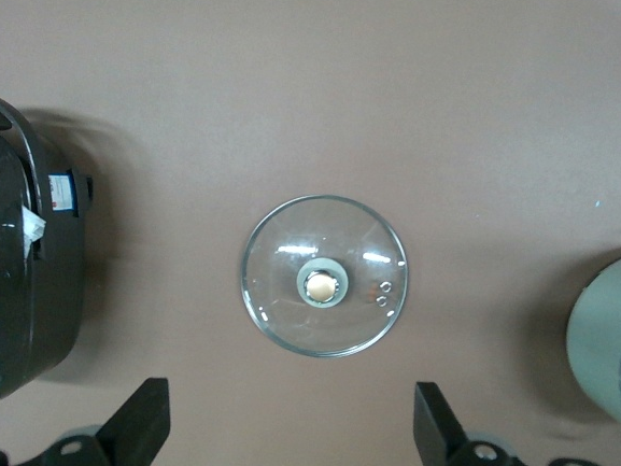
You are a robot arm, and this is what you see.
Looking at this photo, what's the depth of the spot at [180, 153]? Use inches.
23.8 inches
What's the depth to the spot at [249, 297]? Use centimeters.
61.6 centimeters
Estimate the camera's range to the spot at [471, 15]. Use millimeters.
549 millimeters
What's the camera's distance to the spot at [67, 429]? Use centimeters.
67.0 centimeters
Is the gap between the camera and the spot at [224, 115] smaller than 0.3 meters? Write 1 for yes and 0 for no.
0
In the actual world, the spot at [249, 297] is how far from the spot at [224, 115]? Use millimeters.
263 millimeters
